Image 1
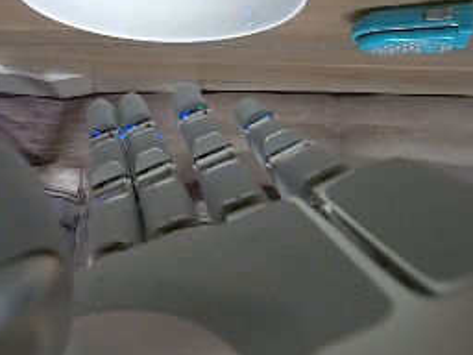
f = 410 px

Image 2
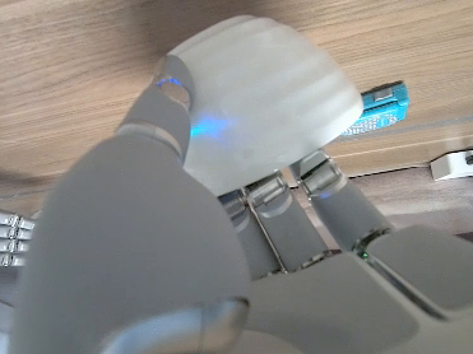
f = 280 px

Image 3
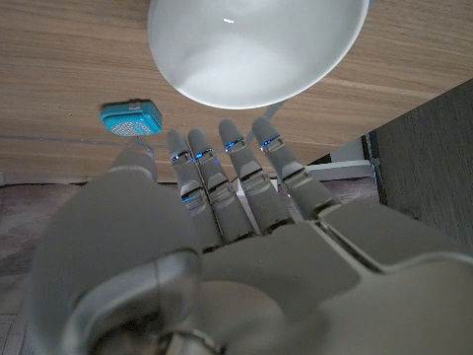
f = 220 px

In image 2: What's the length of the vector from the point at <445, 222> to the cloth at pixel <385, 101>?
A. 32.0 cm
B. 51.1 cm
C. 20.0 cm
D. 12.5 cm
B. 51.1 cm
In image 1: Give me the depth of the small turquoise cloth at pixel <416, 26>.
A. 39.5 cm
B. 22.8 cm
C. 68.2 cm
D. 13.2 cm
A. 39.5 cm
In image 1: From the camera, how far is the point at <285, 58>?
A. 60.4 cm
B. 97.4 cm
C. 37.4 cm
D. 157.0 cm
A. 60.4 cm
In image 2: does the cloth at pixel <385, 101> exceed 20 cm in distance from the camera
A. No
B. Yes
B. Yes
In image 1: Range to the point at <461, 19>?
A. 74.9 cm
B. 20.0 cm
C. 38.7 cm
C. 38.7 cm
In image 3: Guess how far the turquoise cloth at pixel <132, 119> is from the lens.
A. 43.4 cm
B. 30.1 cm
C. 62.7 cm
B. 30.1 cm
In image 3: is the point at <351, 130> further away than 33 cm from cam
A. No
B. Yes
B. Yes
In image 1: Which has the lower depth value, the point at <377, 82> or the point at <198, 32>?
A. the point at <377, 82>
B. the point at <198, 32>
B. the point at <198, 32>
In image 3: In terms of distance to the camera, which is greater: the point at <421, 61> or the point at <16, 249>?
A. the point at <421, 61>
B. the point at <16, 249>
B. the point at <16, 249>
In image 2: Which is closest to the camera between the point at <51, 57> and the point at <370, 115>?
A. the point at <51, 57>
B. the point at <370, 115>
A. the point at <51, 57>
